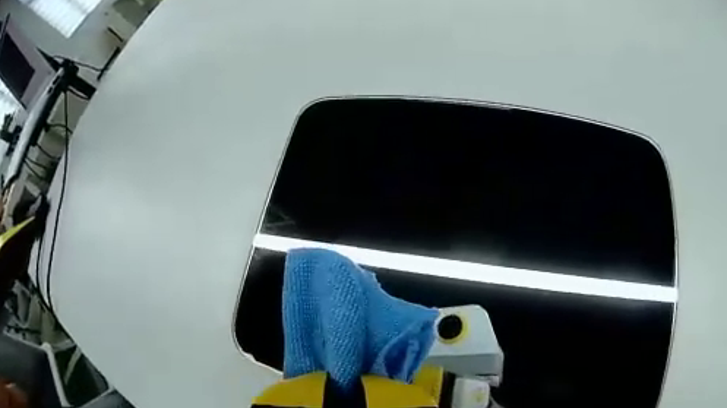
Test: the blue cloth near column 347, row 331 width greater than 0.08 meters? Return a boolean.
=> false
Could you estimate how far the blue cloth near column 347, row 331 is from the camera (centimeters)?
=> 10.6 centimeters
